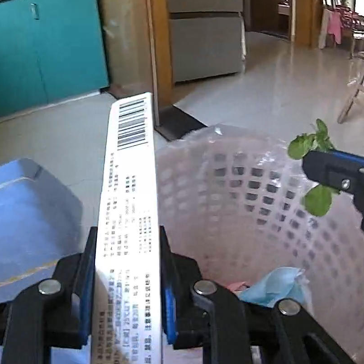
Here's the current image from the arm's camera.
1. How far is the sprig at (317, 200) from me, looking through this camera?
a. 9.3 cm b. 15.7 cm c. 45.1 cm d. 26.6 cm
b
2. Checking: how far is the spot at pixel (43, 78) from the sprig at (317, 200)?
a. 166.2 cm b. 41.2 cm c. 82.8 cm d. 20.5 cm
a
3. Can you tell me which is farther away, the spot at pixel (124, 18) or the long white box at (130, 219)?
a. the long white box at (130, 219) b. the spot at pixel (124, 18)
b
